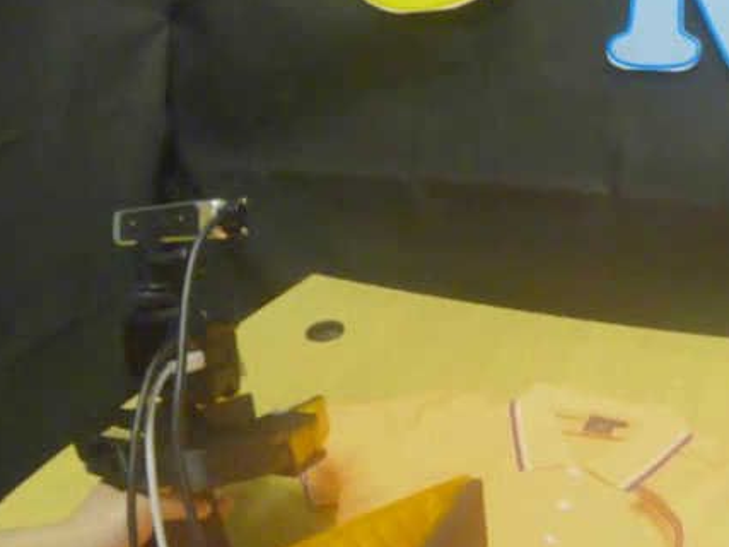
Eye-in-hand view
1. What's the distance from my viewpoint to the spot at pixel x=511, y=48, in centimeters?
Approximately 62.3 cm.
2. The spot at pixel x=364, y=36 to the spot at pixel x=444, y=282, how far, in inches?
Approximately 17.0 in.
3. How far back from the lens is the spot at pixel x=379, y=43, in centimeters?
Approximately 73.0 cm.
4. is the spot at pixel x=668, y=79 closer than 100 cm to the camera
Yep.
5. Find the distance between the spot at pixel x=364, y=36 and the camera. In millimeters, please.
Approximately 739 mm.
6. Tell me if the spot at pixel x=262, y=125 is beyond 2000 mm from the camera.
Nope.
